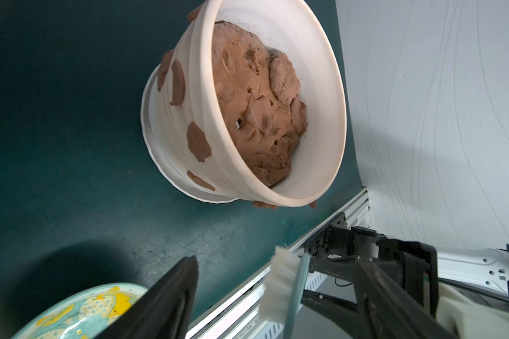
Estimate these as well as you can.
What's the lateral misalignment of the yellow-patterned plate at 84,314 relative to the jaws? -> 174 millimetres to the left.
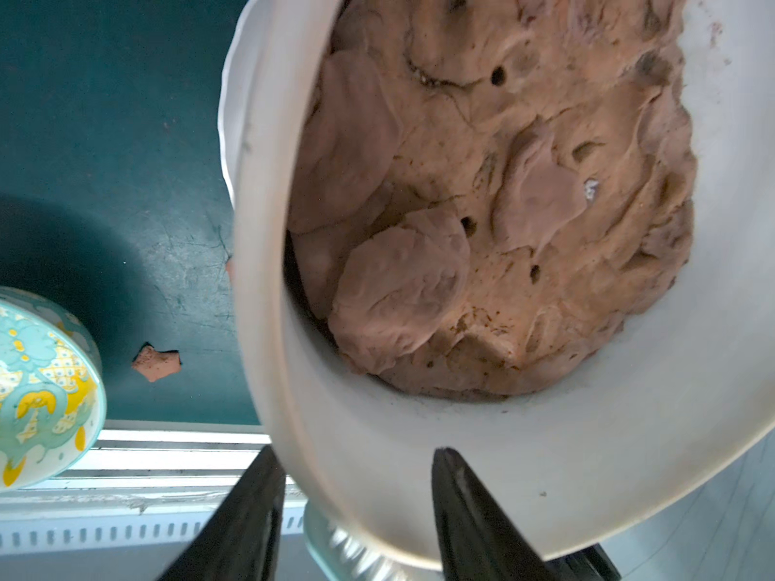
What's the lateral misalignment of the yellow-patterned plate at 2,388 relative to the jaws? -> 241 millimetres to the left.
